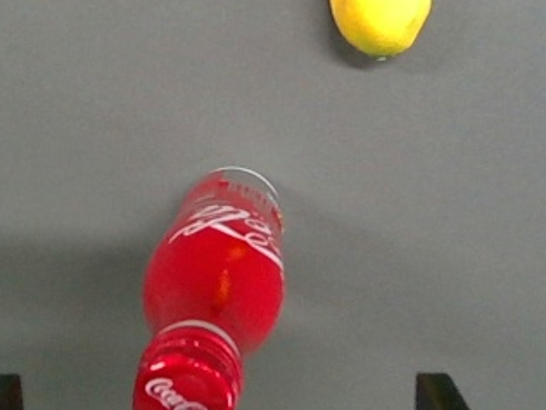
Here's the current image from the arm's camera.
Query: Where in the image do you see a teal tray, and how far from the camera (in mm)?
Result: no teal tray in view
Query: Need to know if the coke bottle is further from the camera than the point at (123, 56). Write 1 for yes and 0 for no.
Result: 0
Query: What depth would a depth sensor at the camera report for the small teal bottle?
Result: small teal bottle not found
